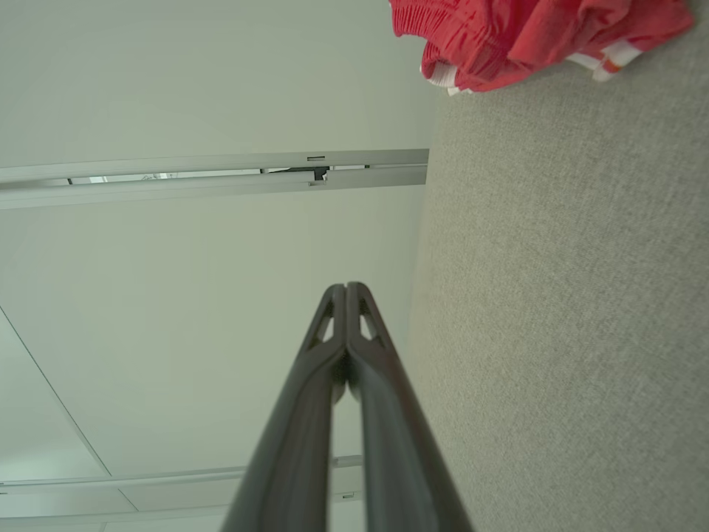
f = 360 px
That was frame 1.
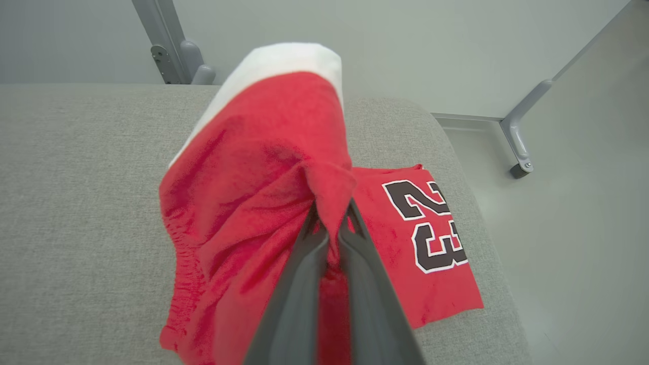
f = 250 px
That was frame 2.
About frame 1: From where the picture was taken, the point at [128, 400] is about 860 millimeters away.
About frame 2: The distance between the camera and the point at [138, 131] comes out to 263 millimeters.
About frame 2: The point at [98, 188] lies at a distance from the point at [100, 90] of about 147 millimeters.
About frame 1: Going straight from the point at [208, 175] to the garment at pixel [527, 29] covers 594 millimeters.
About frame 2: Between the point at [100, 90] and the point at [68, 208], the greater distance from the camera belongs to the point at [100, 90].
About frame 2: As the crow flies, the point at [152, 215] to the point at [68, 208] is 72 millimeters.
